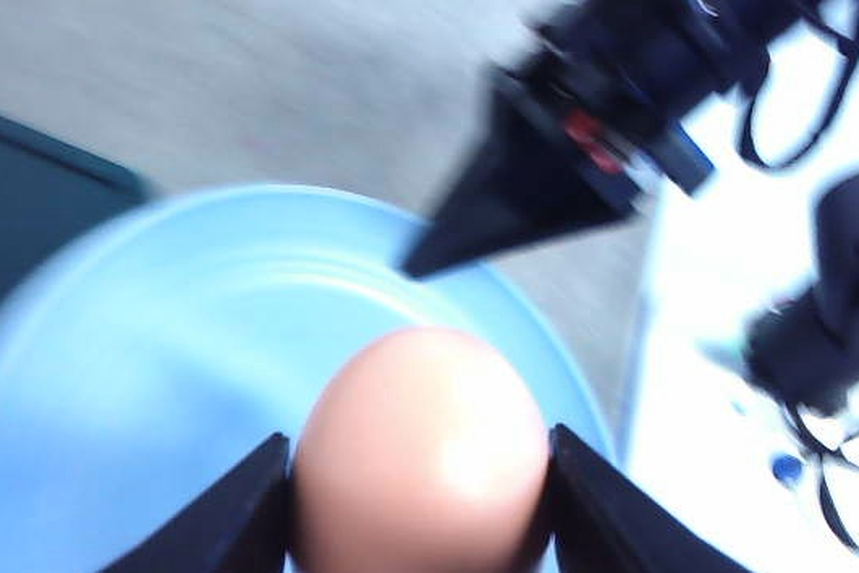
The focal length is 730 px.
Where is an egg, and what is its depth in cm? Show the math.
Pixel: (421, 458)
Endpoints: (293, 493), (542, 493)
Size in pixels = 542 - 293 = 249 px
Actual size ~ 3.6 cm
Distance = focal length * actual size / size in pixels = 730 * 3.6 / 249 = 10.6 cm
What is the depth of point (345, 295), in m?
0.263
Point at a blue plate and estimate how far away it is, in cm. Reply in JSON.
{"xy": [185, 332], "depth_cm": 23.9}
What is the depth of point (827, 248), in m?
0.342
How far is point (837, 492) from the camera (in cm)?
38.7
